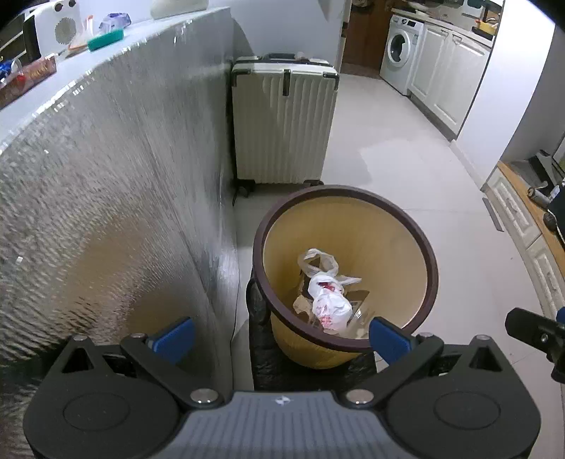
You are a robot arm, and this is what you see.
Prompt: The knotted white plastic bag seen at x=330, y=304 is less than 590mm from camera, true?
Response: Yep

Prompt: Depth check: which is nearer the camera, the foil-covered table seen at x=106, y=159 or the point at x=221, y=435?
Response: The point at x=221, y=435

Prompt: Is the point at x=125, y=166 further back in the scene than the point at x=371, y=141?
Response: Nope

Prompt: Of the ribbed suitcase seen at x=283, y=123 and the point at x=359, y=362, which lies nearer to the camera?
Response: The point at x=359, y=362

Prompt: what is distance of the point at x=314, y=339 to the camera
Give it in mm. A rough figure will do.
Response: 257mm

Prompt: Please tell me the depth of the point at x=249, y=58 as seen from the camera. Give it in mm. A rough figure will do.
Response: 723mm

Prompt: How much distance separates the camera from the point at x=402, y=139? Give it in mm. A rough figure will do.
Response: 1435mm

